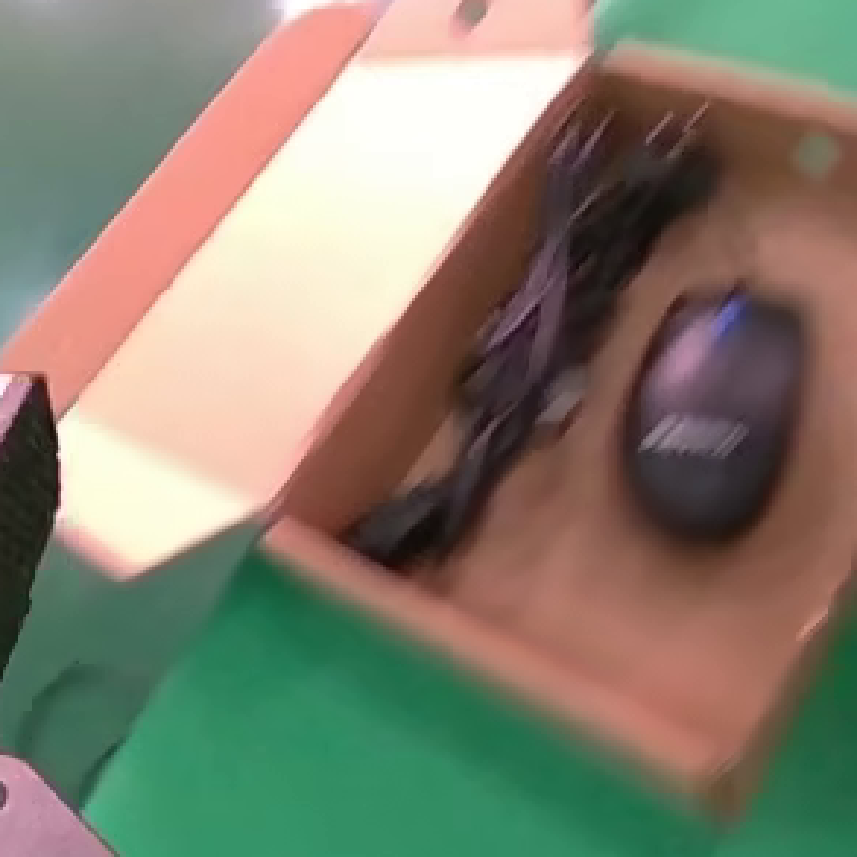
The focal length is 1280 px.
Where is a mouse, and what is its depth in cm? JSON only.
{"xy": [715, 396], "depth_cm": 42.7}
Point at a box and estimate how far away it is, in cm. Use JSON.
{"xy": [250, 337], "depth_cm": 54.6}
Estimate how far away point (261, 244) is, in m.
0.587
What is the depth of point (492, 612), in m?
0.456
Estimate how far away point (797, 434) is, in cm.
44.4
